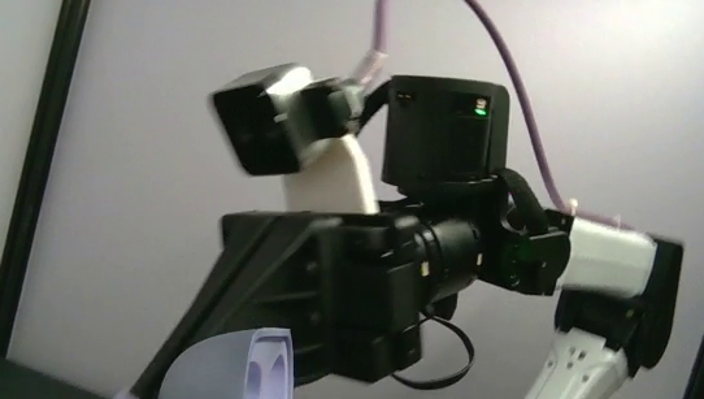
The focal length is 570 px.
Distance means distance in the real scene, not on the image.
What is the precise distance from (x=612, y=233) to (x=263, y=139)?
322 millimetres

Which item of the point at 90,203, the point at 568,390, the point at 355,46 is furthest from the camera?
the point at 90,203

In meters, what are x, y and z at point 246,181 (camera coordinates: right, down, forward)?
(-0.154, -0.025, 0.825)

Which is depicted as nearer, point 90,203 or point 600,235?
point 600,235

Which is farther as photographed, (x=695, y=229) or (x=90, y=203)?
(x=90, y=203)

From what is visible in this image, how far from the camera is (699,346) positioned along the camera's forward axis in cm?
70.0

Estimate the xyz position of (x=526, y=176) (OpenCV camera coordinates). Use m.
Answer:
(0.230, -0.030, 0.750)

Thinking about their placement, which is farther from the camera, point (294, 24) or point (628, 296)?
point (294, 24)

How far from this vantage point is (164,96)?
0.860m

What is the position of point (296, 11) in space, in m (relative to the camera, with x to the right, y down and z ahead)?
(-0.079, -0.267, 0.825)

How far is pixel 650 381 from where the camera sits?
0.711 metres

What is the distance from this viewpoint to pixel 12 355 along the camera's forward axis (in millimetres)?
886

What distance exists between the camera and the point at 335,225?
0.741ft

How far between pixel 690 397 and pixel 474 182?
59.0 cm

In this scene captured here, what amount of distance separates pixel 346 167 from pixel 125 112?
729 millimetres

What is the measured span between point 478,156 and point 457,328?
1.687ft

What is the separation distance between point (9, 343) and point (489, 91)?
0.910 meters

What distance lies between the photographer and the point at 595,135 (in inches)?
29.00

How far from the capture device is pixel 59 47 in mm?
880

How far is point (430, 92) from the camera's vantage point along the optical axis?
0.284 meters

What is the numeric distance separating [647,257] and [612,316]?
0.196 feet

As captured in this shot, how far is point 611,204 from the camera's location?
0.728 meters

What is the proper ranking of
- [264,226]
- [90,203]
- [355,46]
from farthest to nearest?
[90,203]
[355,46]
[264,226]
